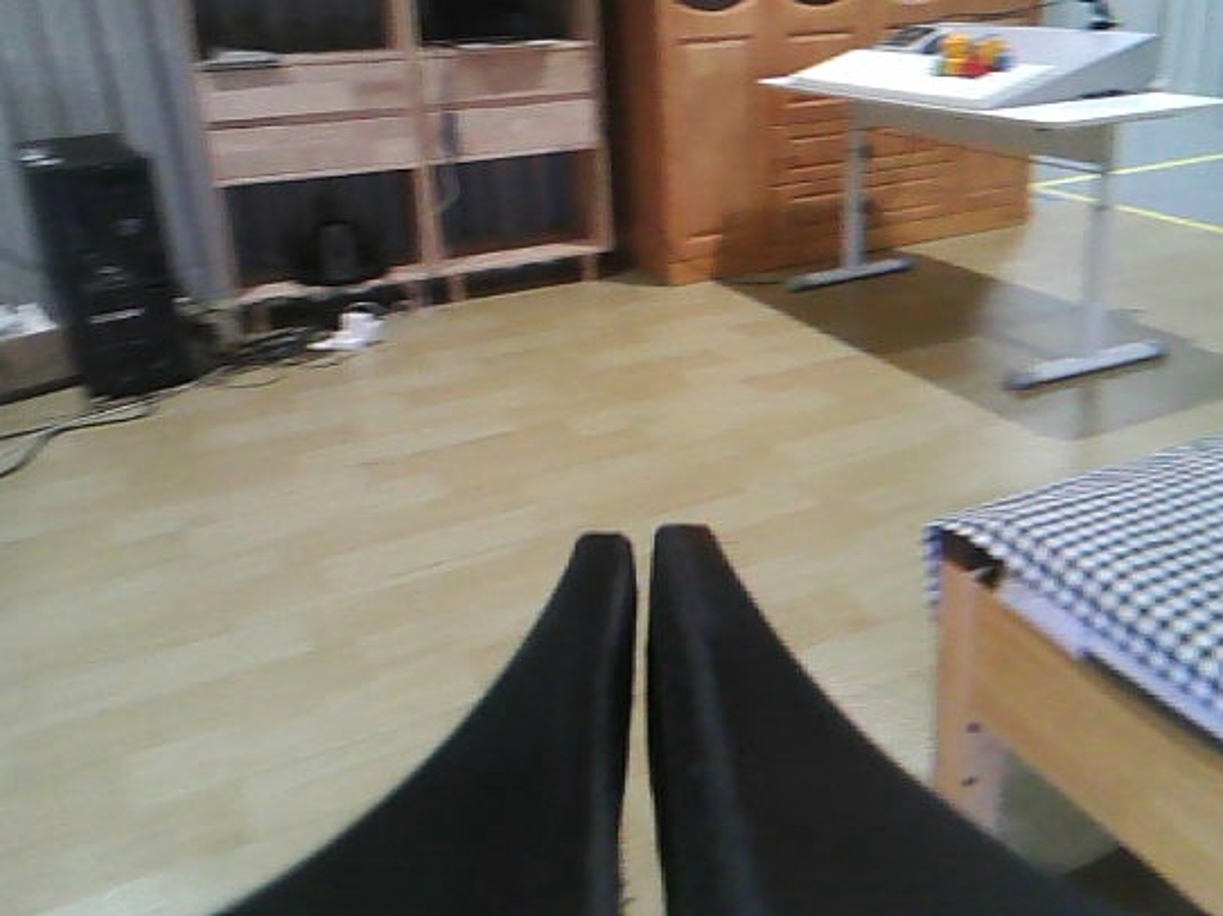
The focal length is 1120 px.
Say the depth of the shelf @ (400, 55). Reply in plain English. About 10.9ft.
How far does the brown wardrobe @ (849, 16) lie from the point of view of this shot? Reply in plain English. Looks like 12.4ft.
What's the distance from my viewpoint to the black computer tower @ (104, 265)? Reply in plain English. 9.2ft.
So how long's the black computer tower @ (104, 265)? Reply in plain English. around 2.4ft
